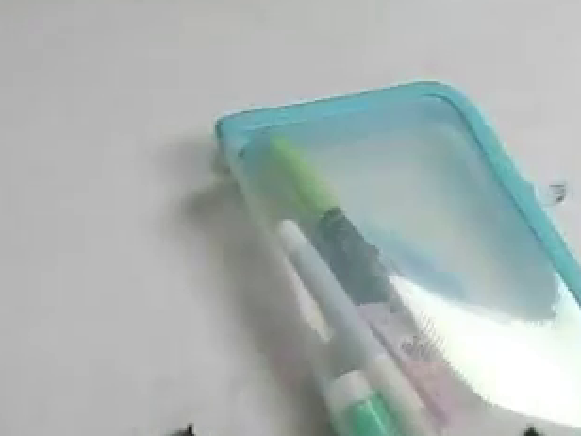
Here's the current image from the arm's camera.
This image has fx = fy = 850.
the spot at pixel (148, 95) vs the spot at pixel (523, 323) nearer camera ... The spot at pixel (523, 323)
distance from the spot at pixel (523, 323) to the spot at pixel (249, 267) ... 11.9 centimeters
depth at the spot at pixel (72, 363) ... 34.5 centimeters
greater camera distance (the spot at pixel (308, 46), the spot at pixel (249, 267)) ... The spot at pixel (308, 46)
the spot at pixel (17, 253) depth from viewpoint ... 37.3 centimeters
range the spot at pixel (289, 157) to the spot at pixel (17, 253) ... 12.9 centimeters
sensor-to-spot at pixel (289, 157) distance ... 38.7 centimeters
distance between the spot at pixel (148, 95) and the spot at pixel (72, 363) ... 14.6 centimeters
